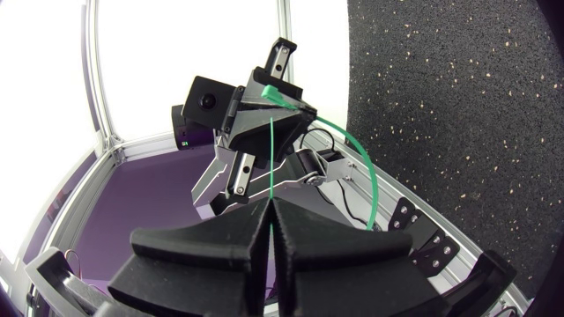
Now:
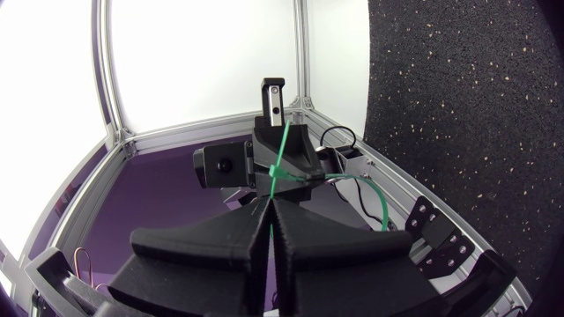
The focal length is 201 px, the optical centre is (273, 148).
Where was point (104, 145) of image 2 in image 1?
[93, 152]
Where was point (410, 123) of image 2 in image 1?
[389, 125]
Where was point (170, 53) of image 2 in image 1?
[156, 60]
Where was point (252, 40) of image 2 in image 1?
[236, 46]
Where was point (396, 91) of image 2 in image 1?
[375, 93]
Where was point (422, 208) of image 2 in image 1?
[404, 209]
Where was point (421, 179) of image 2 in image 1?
[402, 180]
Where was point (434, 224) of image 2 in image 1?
[417, 226]
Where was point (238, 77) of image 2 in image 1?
hidden
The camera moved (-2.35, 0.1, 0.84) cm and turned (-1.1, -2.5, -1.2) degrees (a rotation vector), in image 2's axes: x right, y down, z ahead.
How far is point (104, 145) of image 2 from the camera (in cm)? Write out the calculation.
Same point in image 1: (93, 152)
Lens distortion: too large to triangulate
Estimated depth ≈ 52.0 cm
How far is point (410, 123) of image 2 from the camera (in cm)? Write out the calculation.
Same point in image 1: (389, 125)
Lens distortion: too large to triangulate
Estimated depth ≈ 32.1 cm
